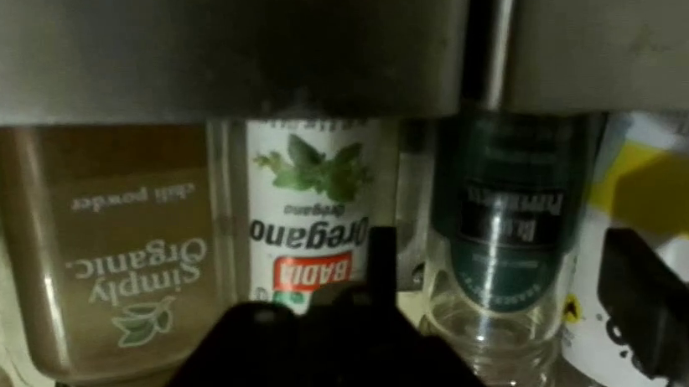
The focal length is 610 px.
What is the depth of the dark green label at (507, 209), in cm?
16.4
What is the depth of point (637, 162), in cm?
16.8
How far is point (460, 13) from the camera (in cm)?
10.9
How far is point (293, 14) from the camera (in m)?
0.101
